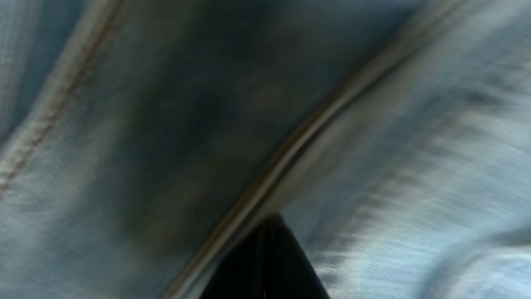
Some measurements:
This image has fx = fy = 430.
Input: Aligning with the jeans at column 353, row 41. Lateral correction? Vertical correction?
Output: Right by 0.020m, then up by 0.040m.
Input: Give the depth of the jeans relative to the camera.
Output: 0.096m.
